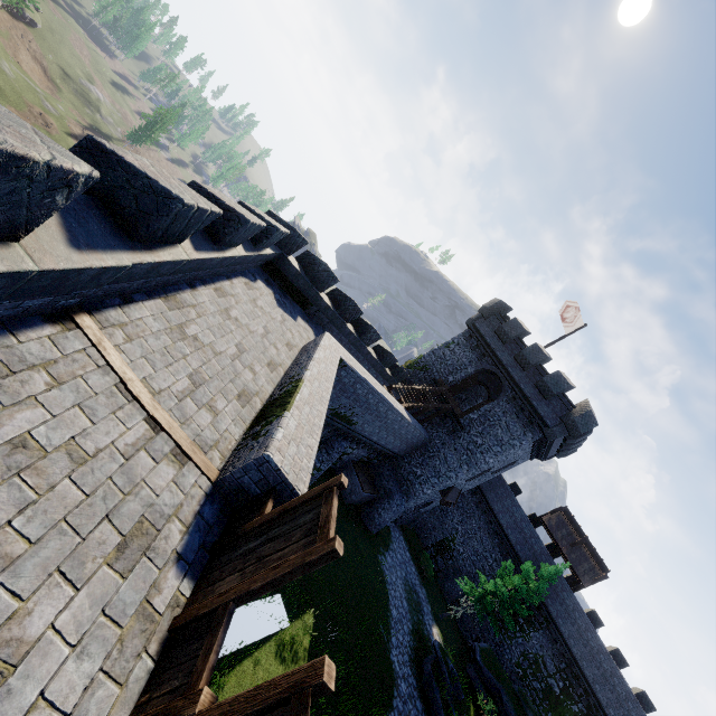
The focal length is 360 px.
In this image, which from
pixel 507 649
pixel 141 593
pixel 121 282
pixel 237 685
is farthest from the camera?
pixel 507 649

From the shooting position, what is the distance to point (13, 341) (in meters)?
3.73

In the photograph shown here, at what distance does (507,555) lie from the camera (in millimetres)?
34125

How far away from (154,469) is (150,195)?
11.4 feet

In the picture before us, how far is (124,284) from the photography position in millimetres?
5125

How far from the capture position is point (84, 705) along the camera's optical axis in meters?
2.76

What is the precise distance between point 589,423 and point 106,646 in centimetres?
2658

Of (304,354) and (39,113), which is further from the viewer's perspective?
(39,113)

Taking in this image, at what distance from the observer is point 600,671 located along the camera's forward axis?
28594mm

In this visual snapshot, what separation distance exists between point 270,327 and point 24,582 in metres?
8.74

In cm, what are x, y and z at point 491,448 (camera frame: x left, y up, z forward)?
(-946, -637, 2533)

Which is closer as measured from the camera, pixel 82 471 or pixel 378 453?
pixel 82 471

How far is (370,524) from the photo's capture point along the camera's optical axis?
2530 centimetres

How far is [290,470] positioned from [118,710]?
2888mm

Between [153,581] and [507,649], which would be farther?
[507,649]

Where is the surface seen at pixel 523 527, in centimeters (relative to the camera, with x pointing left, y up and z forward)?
(-1577, -1620, 3422)

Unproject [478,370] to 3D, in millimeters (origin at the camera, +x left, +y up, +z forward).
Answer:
(-9448, -1011, 28125)

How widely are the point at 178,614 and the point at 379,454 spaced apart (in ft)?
75.5

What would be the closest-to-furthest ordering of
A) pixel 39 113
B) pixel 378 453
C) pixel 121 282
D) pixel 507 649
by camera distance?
pixel 121 282 < pixel 378 453 < pixel 507 649 < pixel 39 113

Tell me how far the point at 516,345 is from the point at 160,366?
2616 cm

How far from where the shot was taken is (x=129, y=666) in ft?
10.4

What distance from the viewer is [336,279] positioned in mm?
16000

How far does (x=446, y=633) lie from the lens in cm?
2822
